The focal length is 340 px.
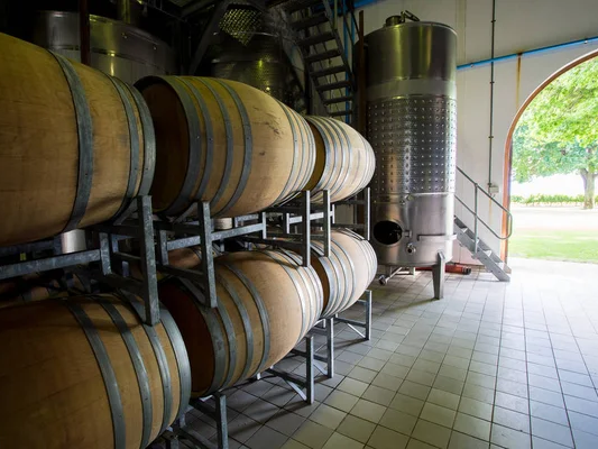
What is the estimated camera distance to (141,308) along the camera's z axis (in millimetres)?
1391

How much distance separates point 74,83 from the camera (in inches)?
39.9

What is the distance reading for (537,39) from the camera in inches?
225

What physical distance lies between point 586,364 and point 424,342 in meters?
1.40

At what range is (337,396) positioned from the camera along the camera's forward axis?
2767 mm

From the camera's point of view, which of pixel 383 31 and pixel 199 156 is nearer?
pixel 199 156

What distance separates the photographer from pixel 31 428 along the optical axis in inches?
36.1

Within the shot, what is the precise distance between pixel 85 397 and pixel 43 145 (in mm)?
771

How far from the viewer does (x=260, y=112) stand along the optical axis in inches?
66.1

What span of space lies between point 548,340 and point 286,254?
3233 mm

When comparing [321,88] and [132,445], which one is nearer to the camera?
[132,445]

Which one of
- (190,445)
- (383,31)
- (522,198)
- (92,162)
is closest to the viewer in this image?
(92,162)

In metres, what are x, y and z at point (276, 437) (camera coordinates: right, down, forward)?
(-0.16, 1.45, 2.32)

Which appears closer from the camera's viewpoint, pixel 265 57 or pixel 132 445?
pixel 132 445

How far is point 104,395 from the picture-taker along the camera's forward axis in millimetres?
1084

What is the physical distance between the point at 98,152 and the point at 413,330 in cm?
386

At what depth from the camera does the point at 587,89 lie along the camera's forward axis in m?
9.32

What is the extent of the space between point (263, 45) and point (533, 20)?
4509mm

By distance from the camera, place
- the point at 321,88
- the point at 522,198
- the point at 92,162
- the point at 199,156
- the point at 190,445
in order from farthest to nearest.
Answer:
the point at 522,198 > the point at 321,88 > the point at 190,445 > the point at 199,156 > the point at 92,162

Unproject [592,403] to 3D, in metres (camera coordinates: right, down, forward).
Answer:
(2.24, 1.37, 2.68)

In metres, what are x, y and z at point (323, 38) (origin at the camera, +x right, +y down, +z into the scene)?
(0.36, -2.79, 5.12)

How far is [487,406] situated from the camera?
2.64 metres

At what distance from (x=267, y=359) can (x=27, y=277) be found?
1.38m
